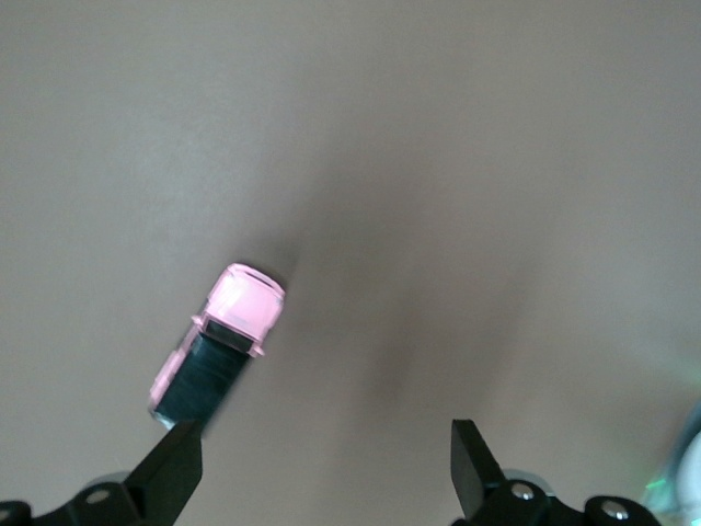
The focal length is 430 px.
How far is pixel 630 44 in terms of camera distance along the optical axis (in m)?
0.348

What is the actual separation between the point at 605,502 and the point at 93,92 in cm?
33.7

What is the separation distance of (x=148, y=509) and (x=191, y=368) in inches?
7.35

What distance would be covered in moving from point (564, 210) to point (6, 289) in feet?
1.414

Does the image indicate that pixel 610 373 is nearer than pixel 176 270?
No

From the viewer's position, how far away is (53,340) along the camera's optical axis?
0.984 ft

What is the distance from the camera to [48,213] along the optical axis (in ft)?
0.934

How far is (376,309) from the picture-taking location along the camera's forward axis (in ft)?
1.137

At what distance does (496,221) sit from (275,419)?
0.244 m

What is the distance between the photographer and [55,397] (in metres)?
0.307

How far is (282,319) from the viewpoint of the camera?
1.091 ft

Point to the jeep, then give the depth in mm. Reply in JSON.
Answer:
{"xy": [218, 344], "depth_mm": 294}

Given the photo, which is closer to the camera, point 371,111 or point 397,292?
point 371,111

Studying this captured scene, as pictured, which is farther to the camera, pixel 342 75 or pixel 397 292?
pixel 397 292

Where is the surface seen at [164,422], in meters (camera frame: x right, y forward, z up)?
(-0.134, 0.300, -0.110)

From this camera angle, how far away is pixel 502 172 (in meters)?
0.346

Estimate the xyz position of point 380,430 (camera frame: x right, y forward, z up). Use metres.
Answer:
(0.023, 0.367, -0.141)

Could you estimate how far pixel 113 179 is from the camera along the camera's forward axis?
28.9 centimetres
